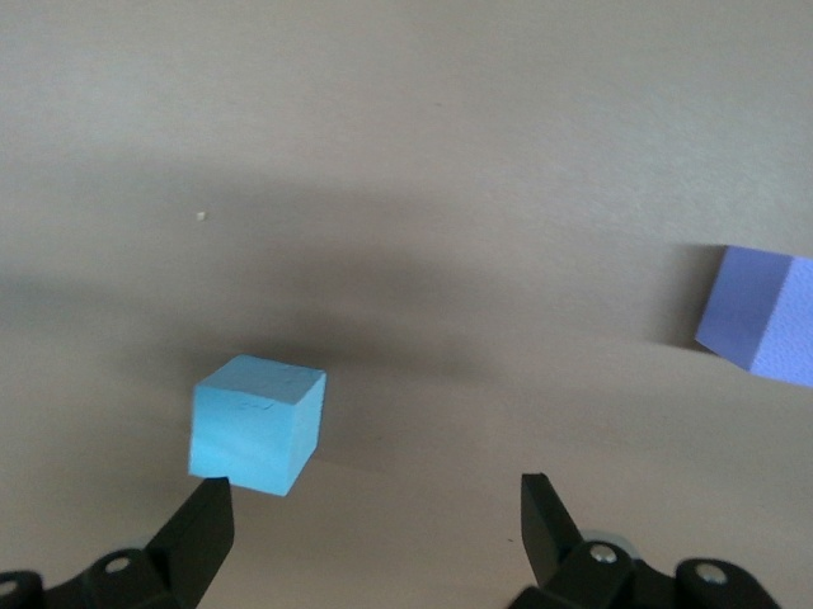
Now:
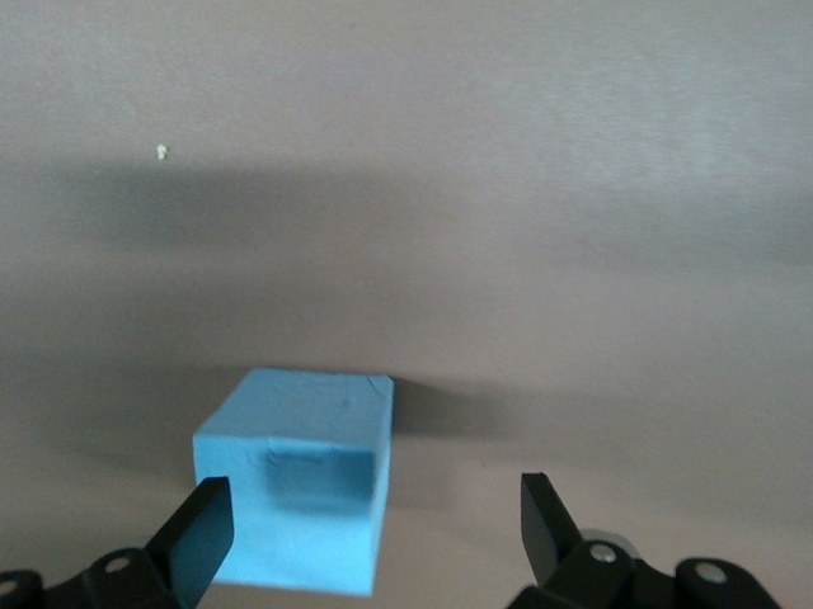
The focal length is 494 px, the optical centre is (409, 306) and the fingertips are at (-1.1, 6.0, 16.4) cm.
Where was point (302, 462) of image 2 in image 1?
[257, 408]
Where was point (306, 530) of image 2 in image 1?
[251, 449]
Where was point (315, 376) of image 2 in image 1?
[278, 364]
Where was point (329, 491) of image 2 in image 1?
[269, 426]
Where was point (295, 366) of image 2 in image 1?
[267, 356]
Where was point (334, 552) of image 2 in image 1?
[265, 464]
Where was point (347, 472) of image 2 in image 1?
[281, 417]
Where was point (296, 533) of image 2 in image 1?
[245, 445]
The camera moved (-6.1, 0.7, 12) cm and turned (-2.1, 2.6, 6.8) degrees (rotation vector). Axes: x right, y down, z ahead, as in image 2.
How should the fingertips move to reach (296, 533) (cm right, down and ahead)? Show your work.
Same point in image 1: (245, 445)
Lens distortion: small
With the camera's turn undone = (245, 445) rotated by (2.1, -2.6, -6.8) degrees = (238, 447)
Disparity in y = 447 − 533 = -86 px
Pixels from centre = 447 − 306 = 141 px
Depth = (focal length × move down − pixels from centre × move ahead) ÷ disparity = (494 × 0.7 − 141 × 12) ÷ (-86) = (345.8 − 1692) ÷ (-86) = -1346.2 ÷ (-86) = 15.7 cm
Right of the camera = (x − centre x) × depth ÷ focal length = (296 − 409) × 15.7 ÷ 494 = -3.6 cm
Down from the camera = (y − centre y) × depth ÷ focal length = (533 − 306) × 15.7 ÷ 494 = 7.2 cm
From the fingertips = (right, down, depth) − fingertips = (-3.6, 7.2, 15.7) − (-1.1, 6.0, 16.4) = (-2.5, 1.2, -0.7) cm
Is that point where the fingertips would close? maybe
